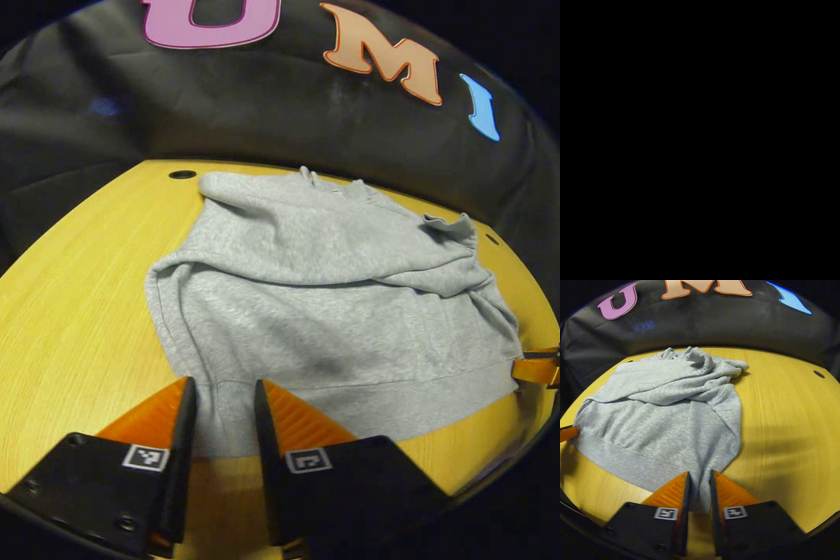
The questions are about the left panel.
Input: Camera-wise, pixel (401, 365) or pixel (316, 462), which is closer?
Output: pixel (316, 462)
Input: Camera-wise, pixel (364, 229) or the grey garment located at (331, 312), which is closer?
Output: the grey garment located at (331, 312)
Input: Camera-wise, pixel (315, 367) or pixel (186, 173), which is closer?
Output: pixel (315, 367)
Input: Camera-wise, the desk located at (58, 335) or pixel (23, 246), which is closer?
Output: the desk located at (58, 335)
